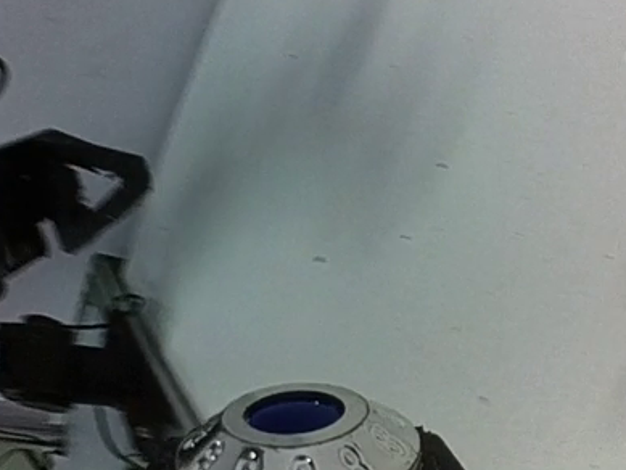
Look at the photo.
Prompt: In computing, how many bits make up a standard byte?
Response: Eight bits

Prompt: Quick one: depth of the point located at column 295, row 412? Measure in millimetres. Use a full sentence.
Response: The point located at column 295, row 412 sits 92 millimeters from the camera.

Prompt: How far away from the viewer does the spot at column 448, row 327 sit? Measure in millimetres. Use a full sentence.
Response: The depth of the spot at column 448, row 327 is 287 millimeters.

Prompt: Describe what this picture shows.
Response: A silvery, rounded object with a dark blue circular opening or centre sits at the bottom edge, with dark mechanical-looking parts on the left and a pale, lightly marked surface behind.

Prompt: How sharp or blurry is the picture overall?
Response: Somewhat blurry and grainy

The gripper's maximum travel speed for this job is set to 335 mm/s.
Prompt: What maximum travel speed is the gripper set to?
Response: 335 mm/s

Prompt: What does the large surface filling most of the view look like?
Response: It is a plain, pale whitish-grey surface with a few small dark marks.

